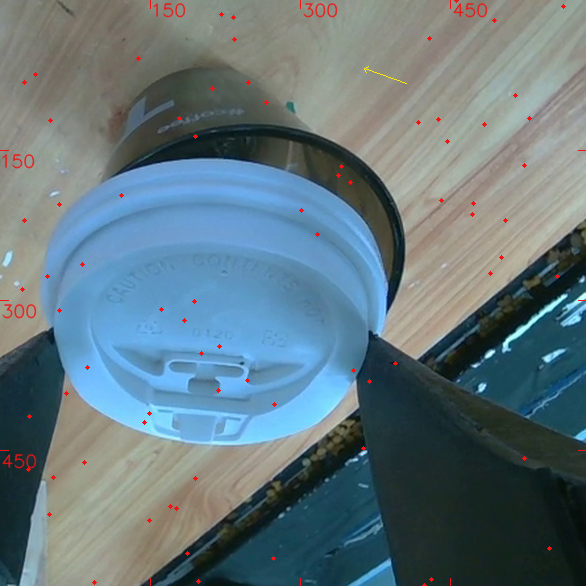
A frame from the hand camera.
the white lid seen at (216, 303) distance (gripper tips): 2.3 centimeters.
